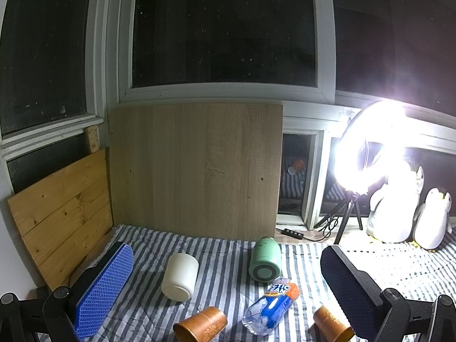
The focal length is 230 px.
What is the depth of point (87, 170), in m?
0.607
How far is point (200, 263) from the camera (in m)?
0.576
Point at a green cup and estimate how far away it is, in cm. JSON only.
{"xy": [265, 260], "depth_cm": 49.3}
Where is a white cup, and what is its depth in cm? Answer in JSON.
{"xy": [180, 277], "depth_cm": 44.9}
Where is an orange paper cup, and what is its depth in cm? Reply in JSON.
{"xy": [200, 328], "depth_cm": 32.6}
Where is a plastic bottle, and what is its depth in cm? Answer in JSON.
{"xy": [271, 299], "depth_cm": 38.9}
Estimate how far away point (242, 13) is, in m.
0.551
